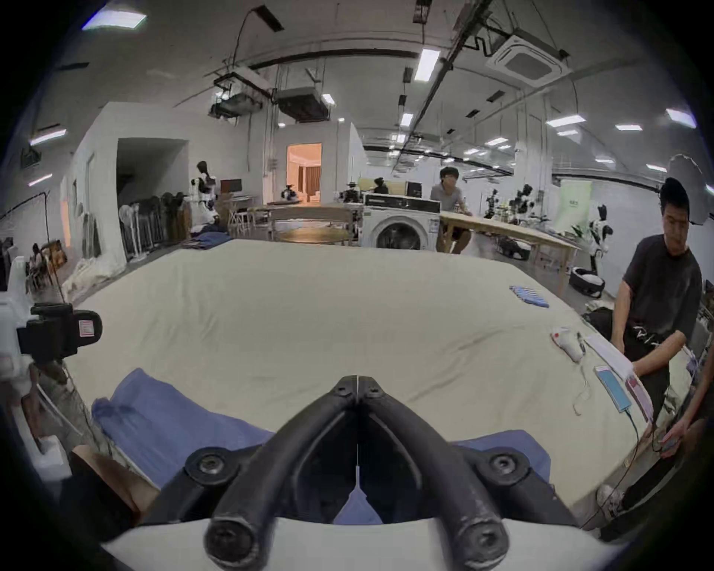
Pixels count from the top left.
Input: Depth to the small striped cloth near (x=530, y=296), please. Tell me briefly.
Output: About 0.64 m from the camera.
Input: Depth to point (x=331, y=259), please. Tell me briefly.
Output: About 0.89 m from the camera.
Input: Depth to point (x=187, y=197), please. Tell me briefly.
Output: About 2.77 m from the camera.
Input: Depth to point (x=266, y=150), please. Tell me briefly.
Output: About 5.03 m from the camera.
